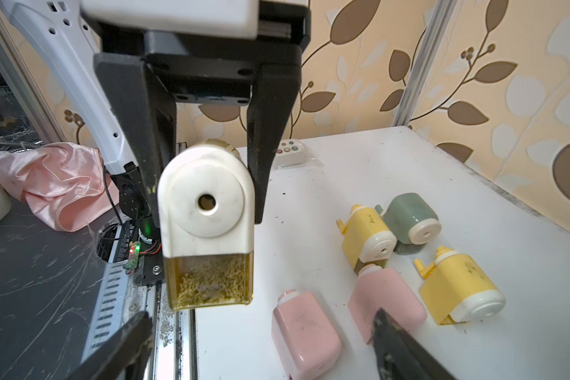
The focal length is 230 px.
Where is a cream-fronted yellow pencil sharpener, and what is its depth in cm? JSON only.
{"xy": [462, 296], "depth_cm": 28.5}
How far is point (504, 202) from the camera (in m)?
0.500
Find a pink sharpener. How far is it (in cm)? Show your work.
Position in the image: (380, 289)
Opposite edges: (352, 317), (409, 288)
Apparent size = √((409 - 352)² + (317 - 288)²) = 64 px
Real size ≈ 8.3 cm
Distance from the camera = focal length × real size / apparent size = 230 × 8.3 / 64 = 29.8 cm
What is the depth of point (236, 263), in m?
0.117
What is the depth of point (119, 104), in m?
0.101
